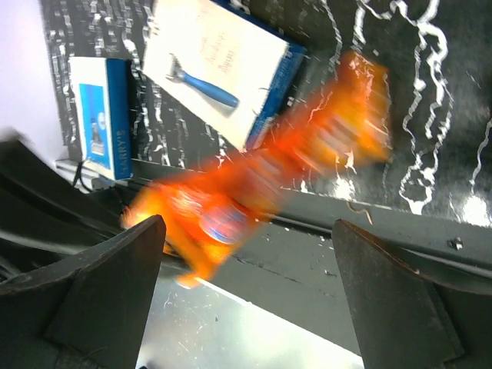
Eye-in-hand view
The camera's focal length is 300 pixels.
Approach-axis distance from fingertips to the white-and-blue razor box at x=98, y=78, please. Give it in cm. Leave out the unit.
33.9
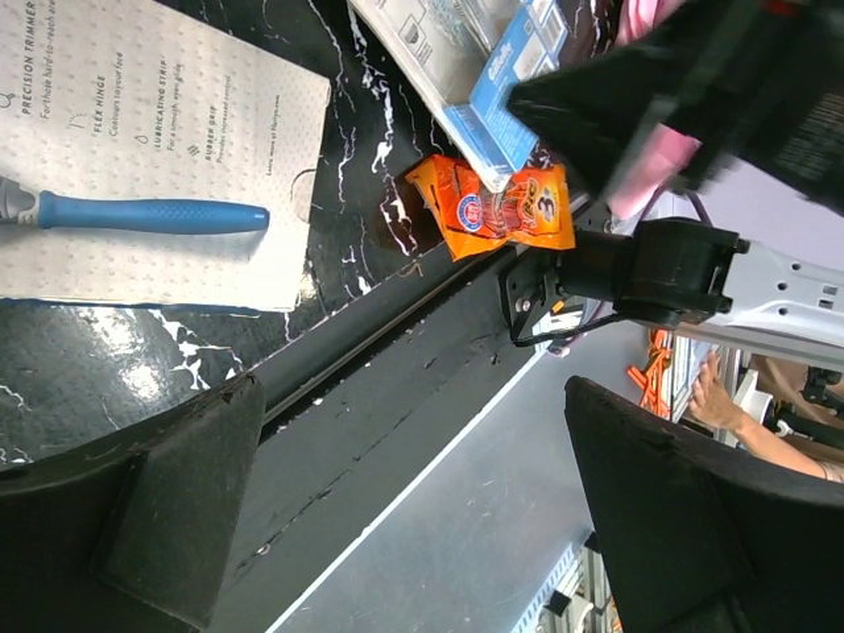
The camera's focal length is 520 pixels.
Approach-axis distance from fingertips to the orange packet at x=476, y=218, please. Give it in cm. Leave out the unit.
20.7
